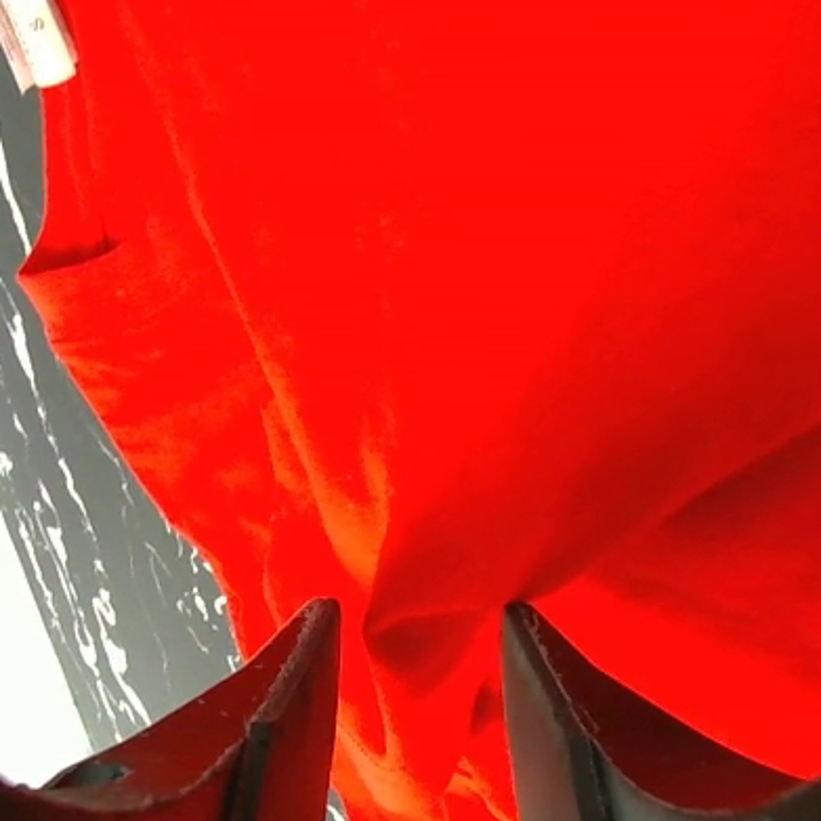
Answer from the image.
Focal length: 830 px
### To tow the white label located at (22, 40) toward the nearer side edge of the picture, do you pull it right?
no

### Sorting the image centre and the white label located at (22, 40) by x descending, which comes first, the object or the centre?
the centre

